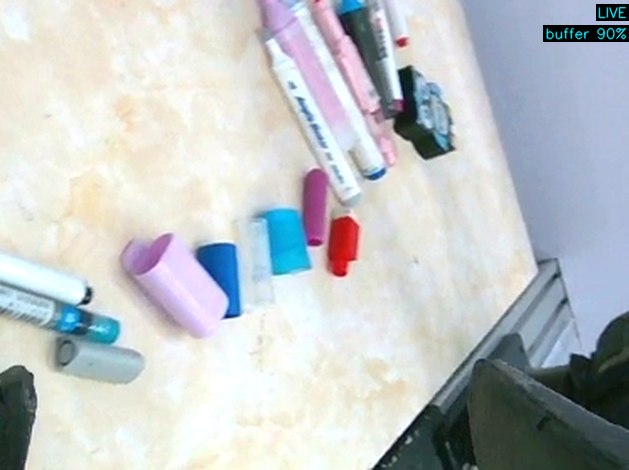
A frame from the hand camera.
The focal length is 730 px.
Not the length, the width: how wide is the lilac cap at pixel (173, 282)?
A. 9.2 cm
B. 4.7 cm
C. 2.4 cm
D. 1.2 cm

C.

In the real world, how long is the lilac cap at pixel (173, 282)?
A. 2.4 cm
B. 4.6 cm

B.

